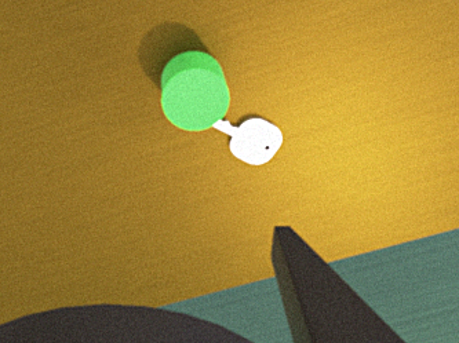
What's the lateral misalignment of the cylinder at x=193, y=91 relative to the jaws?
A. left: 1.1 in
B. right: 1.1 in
B

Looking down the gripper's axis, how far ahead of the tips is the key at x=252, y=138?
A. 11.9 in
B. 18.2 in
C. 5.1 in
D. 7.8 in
C

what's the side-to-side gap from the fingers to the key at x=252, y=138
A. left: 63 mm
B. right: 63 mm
B

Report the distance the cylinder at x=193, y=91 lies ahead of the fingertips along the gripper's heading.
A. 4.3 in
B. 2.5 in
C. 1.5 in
A

